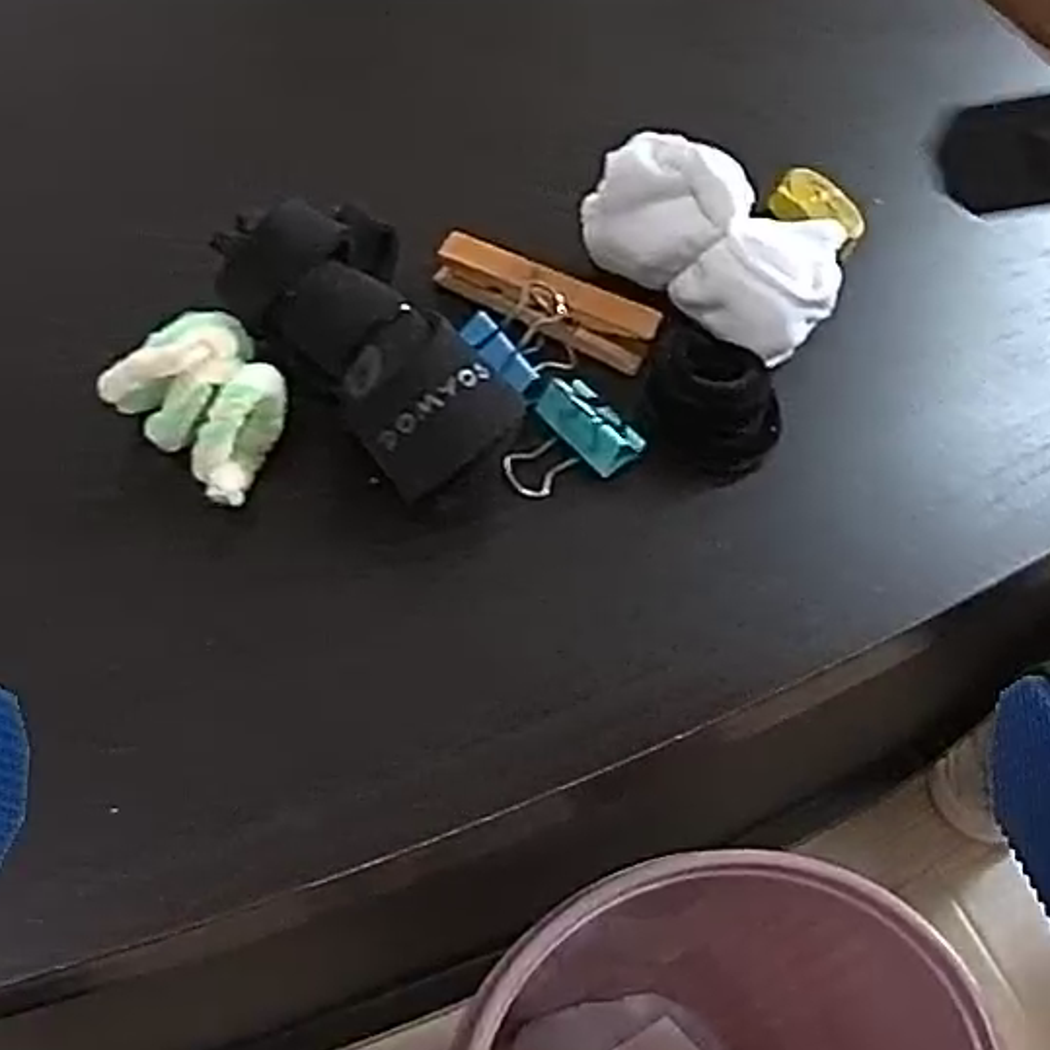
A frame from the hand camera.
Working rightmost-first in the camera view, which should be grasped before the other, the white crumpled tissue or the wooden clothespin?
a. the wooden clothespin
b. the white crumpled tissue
b. the white crumpled tissue
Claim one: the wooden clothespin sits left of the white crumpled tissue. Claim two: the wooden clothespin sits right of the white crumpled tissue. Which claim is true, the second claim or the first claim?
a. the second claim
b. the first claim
b. the first claim
